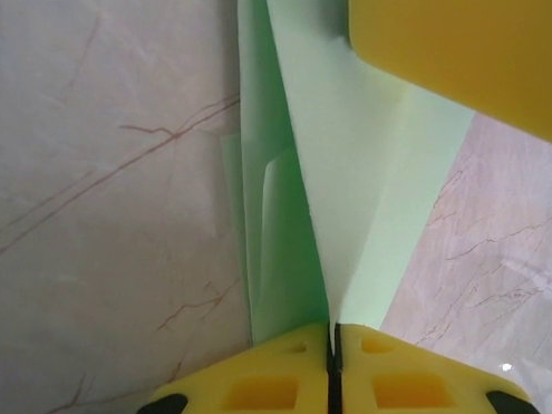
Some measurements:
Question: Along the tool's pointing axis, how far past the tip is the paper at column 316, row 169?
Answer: 0.4 inches.

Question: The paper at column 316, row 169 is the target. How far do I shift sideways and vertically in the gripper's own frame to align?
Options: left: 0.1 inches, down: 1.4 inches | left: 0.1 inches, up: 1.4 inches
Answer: left: 0.1 inches, up: 1.4 inches

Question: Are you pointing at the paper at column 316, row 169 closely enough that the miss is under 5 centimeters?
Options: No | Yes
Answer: Yes

